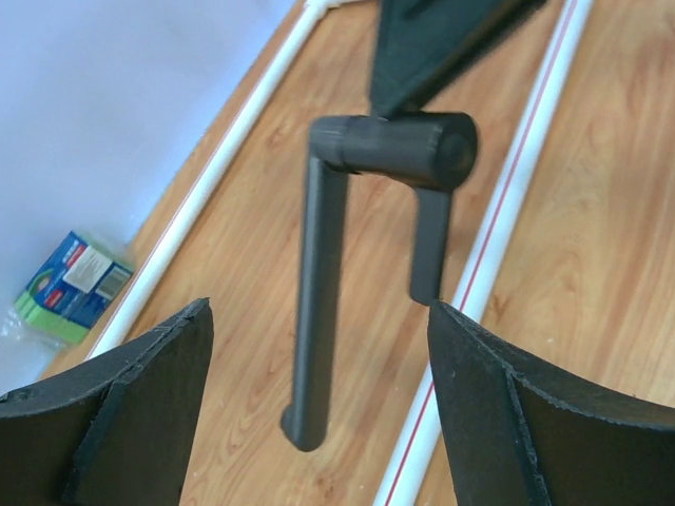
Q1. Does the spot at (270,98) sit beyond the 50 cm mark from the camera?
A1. Yes

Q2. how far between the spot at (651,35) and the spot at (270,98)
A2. 45.1 cm

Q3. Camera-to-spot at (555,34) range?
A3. 45.3 cm

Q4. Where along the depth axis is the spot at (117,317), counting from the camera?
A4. 52.7 cm

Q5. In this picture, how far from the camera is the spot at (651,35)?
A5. 42.8 cm

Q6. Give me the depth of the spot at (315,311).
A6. 23.9 cm

